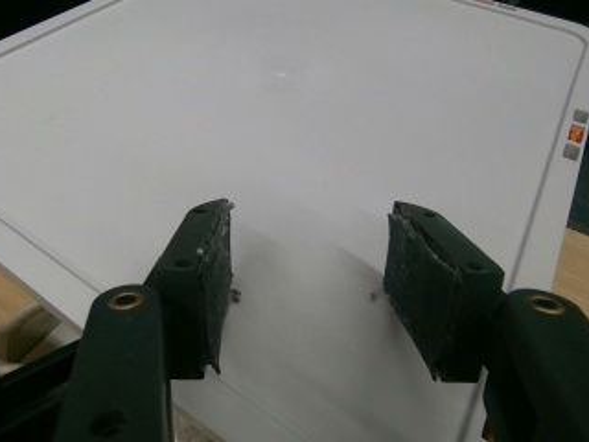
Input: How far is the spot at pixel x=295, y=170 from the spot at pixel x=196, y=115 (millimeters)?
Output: 49mm
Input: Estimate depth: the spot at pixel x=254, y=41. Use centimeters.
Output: 19.6cm
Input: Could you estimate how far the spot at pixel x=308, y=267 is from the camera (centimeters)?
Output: 11.8cm
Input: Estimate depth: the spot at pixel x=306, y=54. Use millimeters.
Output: 191mm
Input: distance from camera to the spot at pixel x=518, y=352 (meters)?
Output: 0.062m
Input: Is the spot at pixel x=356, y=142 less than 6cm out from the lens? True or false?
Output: false
